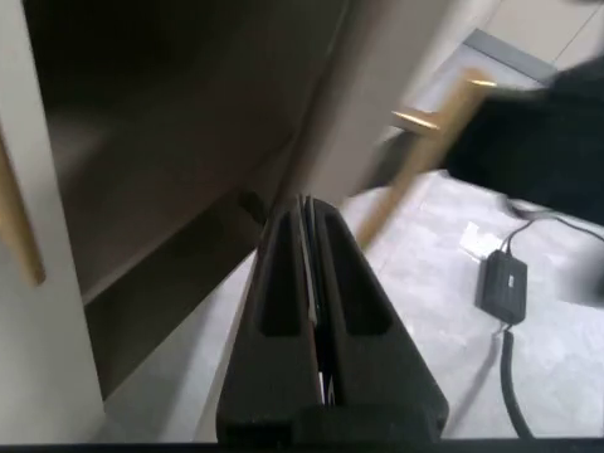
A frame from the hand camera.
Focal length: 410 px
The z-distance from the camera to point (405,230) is 1.147m.
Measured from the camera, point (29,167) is 0.159m away.
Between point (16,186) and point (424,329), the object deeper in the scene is point (424,329).
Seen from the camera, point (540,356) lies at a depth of 1.017m.
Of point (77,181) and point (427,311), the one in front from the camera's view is point (77,181).
